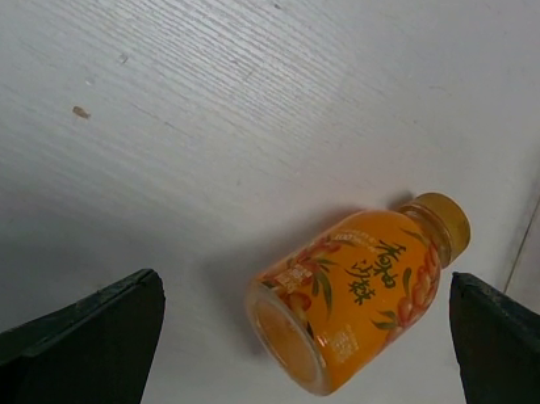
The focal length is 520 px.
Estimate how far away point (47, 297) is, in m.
0.232
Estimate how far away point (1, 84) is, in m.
0.206
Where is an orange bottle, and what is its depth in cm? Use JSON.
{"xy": [339, 299], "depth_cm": 21.9}
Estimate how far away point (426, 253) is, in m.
0.245
